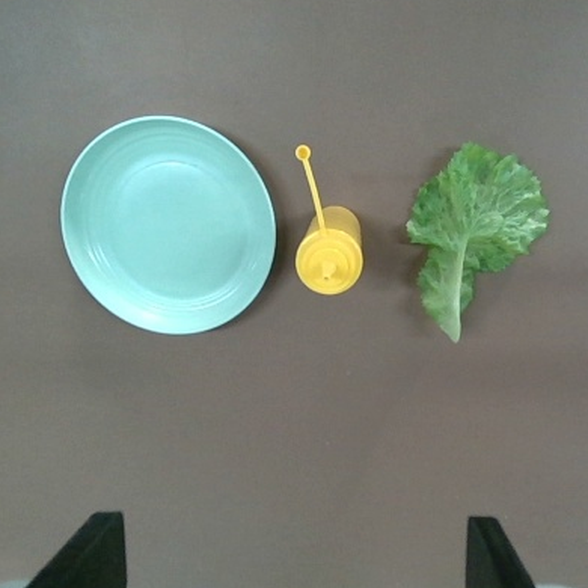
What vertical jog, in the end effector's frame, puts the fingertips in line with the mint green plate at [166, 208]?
up: 11.7 cm
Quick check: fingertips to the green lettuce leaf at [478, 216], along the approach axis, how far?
~37.0 cm
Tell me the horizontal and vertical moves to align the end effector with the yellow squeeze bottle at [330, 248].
right: 0.7 cm, then up: 7.9 cm
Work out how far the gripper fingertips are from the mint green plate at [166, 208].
~44.2 cm
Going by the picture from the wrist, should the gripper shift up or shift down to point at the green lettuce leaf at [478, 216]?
up
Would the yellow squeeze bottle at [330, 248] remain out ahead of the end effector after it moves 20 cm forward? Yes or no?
yes
